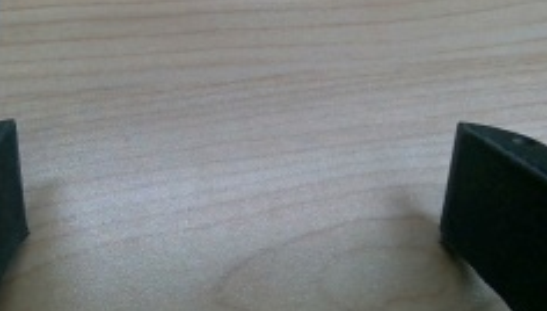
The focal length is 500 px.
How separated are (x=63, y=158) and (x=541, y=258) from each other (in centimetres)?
8.5

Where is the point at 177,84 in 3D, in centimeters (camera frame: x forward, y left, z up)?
(11.3, 2.2, 1.6)

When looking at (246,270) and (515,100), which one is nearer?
(246,270)

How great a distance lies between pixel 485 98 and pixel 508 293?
0.054 meters

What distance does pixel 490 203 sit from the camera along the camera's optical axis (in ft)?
0.280

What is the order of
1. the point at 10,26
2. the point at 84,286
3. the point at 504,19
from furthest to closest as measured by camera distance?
the point at 504,19 → the point at 10,26 → the point at 84,286

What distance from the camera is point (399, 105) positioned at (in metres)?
0.119

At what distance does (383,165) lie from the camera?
0.112 meters

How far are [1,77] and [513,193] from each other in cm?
10.3

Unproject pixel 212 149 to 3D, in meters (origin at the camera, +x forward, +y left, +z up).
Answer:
(0.108, 0.013, 0.001)

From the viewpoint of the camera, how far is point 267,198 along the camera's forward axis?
0.105 metres

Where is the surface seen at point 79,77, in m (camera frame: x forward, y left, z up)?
(0.110, 0.045, 0.018)

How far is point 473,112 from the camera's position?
0.121 meters

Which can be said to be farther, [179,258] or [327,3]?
[327,3]

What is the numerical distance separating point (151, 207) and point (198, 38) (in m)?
0.044

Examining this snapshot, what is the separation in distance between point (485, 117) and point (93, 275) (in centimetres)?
9.1

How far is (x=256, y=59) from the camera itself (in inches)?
4.69

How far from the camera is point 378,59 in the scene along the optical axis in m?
0.124

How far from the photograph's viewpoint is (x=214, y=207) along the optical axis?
4.03 inches

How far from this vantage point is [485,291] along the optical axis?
0.342ft

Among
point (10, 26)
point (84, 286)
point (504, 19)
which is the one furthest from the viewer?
point (504, 19)

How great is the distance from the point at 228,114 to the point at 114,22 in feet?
0.124

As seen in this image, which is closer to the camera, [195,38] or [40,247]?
[40,247]
